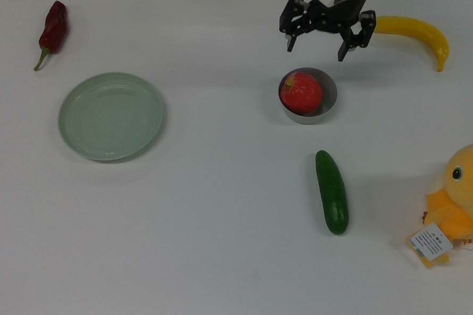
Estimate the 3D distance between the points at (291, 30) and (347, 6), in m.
0.118
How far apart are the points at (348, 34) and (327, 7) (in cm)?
8.2
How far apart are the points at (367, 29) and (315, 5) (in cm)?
9.9
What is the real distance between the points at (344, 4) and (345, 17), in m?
0.025
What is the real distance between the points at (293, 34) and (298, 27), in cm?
1.5
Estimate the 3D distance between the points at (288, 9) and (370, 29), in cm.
13.6
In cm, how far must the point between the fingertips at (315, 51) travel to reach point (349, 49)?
6.1
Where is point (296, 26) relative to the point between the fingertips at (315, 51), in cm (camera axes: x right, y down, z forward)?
-3.4, -3.1, -4.7
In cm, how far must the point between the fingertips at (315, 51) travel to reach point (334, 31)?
6.8
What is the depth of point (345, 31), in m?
0.763
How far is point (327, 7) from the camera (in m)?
0.703
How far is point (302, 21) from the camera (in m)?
0.769
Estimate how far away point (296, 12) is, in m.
0.736
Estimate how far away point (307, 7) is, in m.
0.737
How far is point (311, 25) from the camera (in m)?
0.753
